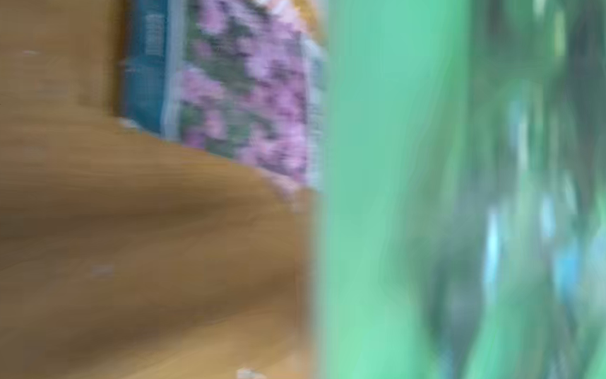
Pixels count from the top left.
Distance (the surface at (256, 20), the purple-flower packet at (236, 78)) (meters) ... 0.051
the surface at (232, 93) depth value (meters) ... 0.305
